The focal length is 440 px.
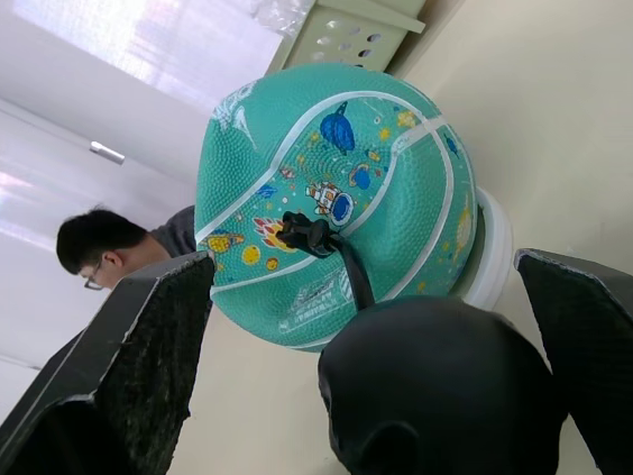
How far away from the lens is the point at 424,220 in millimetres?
181

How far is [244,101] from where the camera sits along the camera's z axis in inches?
8.52

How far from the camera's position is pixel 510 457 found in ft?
0.215

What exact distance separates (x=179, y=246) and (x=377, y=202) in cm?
102.8

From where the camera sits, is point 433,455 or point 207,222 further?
point 207,222

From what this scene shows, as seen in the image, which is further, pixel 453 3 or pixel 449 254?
pixel 453 3

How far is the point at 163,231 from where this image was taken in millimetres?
1171

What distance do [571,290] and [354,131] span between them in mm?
130

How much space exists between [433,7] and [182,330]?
491 mm

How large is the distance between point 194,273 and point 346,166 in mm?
118

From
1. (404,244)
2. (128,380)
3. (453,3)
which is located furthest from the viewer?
(453,3)

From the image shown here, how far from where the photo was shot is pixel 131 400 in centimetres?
6.2

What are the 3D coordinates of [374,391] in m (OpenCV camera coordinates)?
(0.009, 0.025, 0.072)

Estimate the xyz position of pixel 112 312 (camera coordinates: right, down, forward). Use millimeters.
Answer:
(-30, 11, 65)

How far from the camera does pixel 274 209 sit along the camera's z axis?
0.682 feet

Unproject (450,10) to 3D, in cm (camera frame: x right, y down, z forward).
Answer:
(13.1, -22.3, 42.5)

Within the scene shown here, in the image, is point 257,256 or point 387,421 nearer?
point 387,421

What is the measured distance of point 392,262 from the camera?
18.3 centimetres

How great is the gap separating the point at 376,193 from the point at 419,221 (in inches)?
0.86

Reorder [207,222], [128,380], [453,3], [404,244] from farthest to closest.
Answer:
1. [453,3]
2. [207,222]
3. [404,244]
4. [128,380]

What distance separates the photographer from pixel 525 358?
0.251 ft

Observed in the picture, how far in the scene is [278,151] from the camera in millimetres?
203
